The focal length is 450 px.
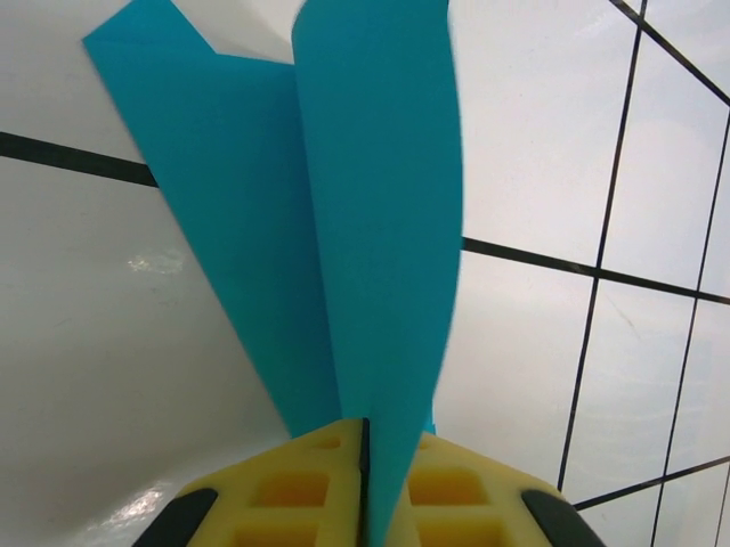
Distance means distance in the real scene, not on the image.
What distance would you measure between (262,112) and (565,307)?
13.1 cm

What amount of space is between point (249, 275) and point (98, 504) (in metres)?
0.055

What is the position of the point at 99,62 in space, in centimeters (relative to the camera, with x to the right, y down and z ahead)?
(-4.8, -3.9, 8.1)

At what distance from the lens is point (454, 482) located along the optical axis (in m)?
0.069

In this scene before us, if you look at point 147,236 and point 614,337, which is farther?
point 614,337

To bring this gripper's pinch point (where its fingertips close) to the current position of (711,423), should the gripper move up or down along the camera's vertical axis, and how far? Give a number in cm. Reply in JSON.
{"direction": "down", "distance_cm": 5.4}

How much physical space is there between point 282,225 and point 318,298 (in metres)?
0.020

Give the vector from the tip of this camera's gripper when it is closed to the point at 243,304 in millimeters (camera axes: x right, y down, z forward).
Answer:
(-28, -28, 8)

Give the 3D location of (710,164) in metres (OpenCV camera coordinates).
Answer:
(0.176, -0.057, 0.227)

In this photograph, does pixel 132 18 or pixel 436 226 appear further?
pixel 132 18

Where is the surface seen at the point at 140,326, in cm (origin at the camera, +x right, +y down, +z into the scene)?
(-4.5, 1.0, 9.0)

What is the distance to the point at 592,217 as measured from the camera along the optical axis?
0.174 m

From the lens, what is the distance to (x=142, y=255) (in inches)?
3.50

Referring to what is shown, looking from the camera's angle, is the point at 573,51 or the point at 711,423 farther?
the point at 711,423

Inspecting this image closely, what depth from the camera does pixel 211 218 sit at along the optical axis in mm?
96

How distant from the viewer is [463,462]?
7.1 centimetres

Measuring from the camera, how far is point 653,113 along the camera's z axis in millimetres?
190

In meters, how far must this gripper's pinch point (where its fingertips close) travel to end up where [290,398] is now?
0.026

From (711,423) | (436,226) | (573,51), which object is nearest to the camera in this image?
(436,226)

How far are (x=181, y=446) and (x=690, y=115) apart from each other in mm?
249

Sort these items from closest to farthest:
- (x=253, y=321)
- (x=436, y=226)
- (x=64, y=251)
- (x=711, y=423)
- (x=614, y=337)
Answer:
(x=436, y=226), (x=64, y=251), (x=253, y=321), (x=614, y=337), (x=711, y=423)

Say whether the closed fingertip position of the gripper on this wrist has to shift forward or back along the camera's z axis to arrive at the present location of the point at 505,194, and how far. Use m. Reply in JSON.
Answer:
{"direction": "forward", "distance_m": 0.051}

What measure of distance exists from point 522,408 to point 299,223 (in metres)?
0.110

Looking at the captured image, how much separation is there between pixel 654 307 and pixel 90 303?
0.746 ft

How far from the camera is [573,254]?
0.169 m

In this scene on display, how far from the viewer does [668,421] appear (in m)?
0.234

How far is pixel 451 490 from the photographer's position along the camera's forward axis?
6.8 centimetres
